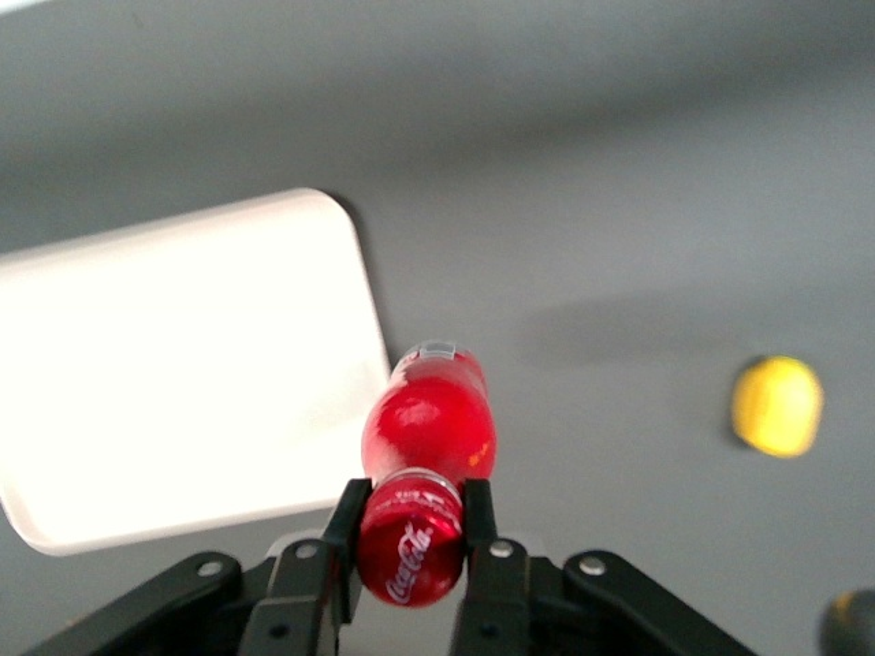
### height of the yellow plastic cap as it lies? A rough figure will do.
~3 cm

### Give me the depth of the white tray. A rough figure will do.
~44 cm

